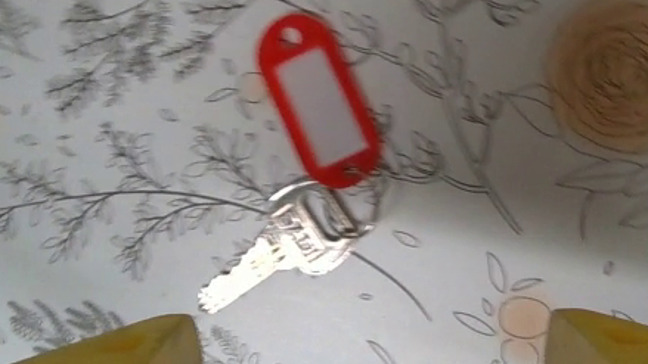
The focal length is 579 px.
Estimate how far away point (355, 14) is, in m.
0.153
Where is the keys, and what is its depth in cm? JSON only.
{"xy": [288, 250], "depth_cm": 16.0}
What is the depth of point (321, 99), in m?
0.155
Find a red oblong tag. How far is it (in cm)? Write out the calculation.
Location: (318, 93)
Edges: (280, 19), (357, 182)
Size in the image = √((357 − 280)² + (182 − 19)²) = 180 px
True size ≈ 4.9 cm
Depth = focal length × true size ÷ size in the image = 579 × 4.9 ÷ 180 = 15.8 cm
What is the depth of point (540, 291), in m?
0.144
